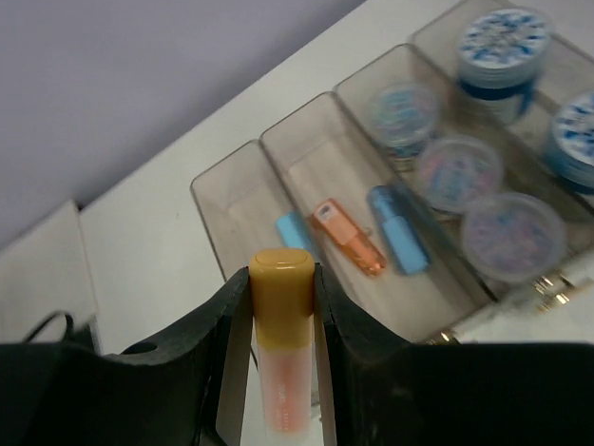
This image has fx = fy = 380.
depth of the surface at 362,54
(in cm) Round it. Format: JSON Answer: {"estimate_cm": 42}
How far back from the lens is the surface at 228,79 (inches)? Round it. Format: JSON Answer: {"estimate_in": 19}
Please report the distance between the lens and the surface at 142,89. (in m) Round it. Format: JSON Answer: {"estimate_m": 0.43}
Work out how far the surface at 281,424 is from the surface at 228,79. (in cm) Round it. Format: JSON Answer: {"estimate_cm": 42}
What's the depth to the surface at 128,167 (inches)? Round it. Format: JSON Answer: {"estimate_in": 20}
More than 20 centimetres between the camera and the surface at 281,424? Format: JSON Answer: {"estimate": false}
